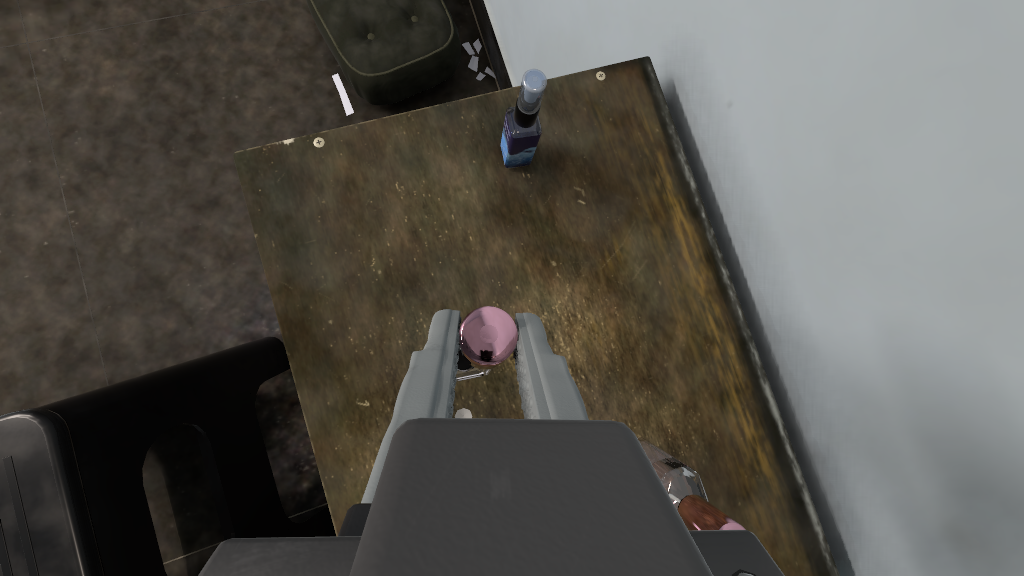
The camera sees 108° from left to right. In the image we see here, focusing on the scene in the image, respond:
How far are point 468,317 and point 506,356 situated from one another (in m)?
0.021

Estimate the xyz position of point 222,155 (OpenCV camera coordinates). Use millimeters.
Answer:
(-677, -310, 880)

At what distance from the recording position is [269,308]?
2.803ft

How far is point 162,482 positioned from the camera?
79.3cm

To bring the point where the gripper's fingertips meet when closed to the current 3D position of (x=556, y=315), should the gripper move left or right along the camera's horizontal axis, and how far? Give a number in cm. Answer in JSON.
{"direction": "right", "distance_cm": 4.8}

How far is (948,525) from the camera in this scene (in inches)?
9.93

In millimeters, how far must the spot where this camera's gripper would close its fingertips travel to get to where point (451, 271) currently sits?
151

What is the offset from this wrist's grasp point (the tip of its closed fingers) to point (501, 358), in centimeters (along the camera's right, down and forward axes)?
(0.7, 0.9, -2.3)

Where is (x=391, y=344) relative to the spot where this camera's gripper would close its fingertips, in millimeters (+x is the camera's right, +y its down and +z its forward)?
(-84, 27, 131)

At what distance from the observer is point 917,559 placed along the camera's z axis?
0.919ft

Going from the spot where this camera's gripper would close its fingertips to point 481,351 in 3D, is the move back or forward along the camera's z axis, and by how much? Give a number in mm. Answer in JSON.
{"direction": "back", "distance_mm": 24}

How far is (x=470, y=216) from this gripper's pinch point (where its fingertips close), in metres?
0.170

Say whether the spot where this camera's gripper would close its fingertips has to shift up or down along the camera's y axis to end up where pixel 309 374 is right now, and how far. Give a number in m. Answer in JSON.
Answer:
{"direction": "down", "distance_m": 0.048}

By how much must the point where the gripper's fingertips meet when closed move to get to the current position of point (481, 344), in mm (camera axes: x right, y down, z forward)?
(-1, 4, -23)

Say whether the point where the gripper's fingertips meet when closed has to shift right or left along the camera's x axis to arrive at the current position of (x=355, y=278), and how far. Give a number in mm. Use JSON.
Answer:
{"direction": "left", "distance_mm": 114}

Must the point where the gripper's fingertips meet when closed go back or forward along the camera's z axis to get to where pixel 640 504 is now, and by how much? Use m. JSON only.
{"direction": "back", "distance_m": 0.130}

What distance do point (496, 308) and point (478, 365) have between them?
0.025m

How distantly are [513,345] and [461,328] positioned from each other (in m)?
0.021

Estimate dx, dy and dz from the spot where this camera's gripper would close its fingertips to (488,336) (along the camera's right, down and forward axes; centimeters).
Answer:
(0.2, 0.1, -2.2)

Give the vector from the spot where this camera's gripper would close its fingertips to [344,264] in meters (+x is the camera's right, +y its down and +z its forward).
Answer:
(-0.123, -0.037, 0.134)
